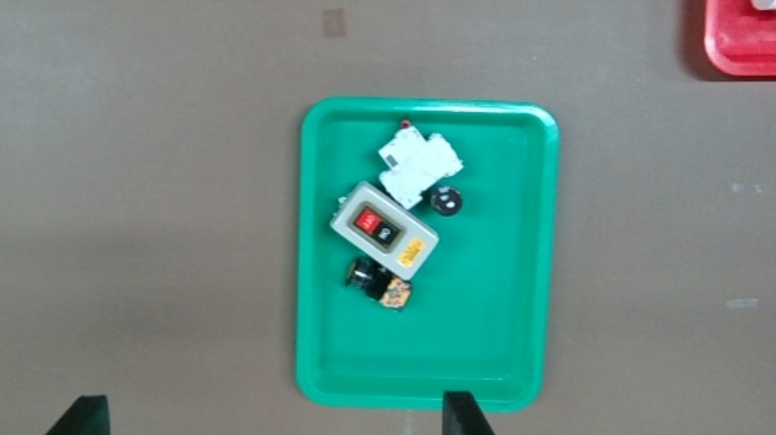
> How wide is the green tray, so I know how far to open the claw? Tell me briefly.
Around 26.3 cm, I'd say.
> distance camera the green tray
Tell me briefly.
Depth: 62.2 cm.
